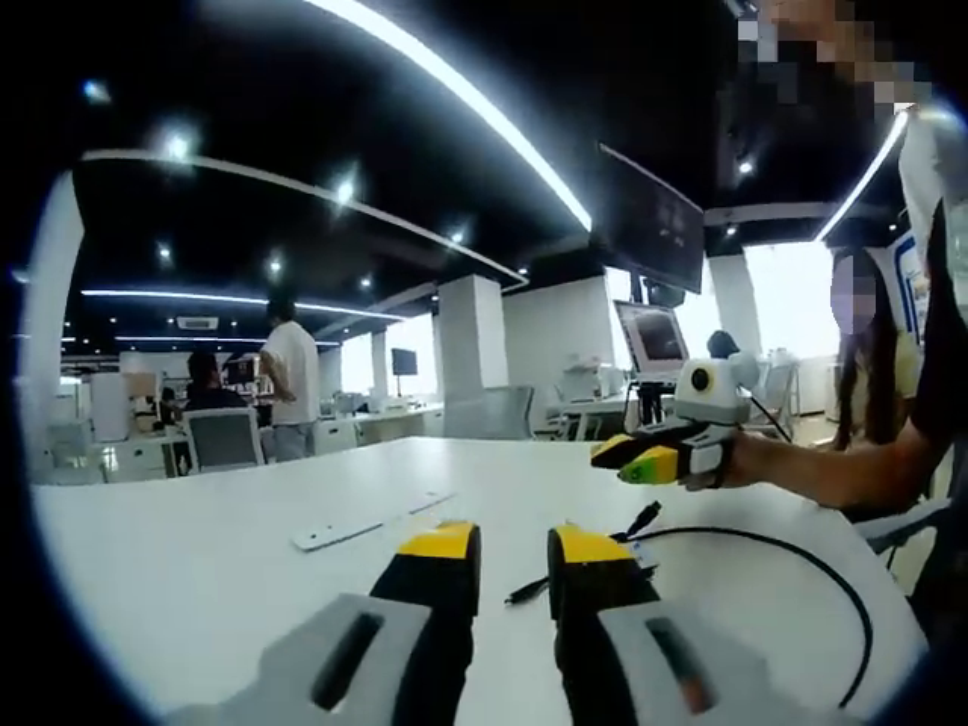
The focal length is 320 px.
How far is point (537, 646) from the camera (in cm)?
15.5
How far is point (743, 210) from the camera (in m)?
2.726
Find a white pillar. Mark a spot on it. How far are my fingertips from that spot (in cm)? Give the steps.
Where the fingertips would meet: at (502, 496), depth ≈ 12.4 cm
White pillar: at (472, 309), depth ≈ 428.8 cm
Ahead = object depth − fingertip depth = 428.8 − 12.4 = 416.4 cm
Right of the fingertips ≈ -49.3 cm
Down from the fingertips ≈ -93.7 cm
Distance = √(ahead² + right² + down²) = √(416.4² + (-49.3)² + (-93.7)²) = 429.7 cm
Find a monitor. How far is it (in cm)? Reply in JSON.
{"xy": [651, 325], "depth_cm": 90.5}
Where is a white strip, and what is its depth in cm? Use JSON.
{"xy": [499, 120], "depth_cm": 142.9}
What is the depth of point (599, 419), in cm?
243.6
